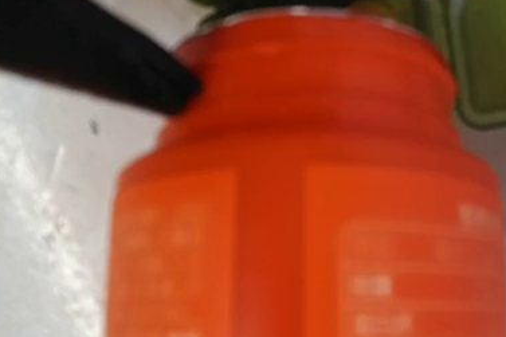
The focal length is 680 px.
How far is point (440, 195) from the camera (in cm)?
7.0
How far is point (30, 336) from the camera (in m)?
0.143
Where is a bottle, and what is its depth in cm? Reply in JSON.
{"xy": [308, 265], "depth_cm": 6.4}
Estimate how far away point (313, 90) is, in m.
0.076
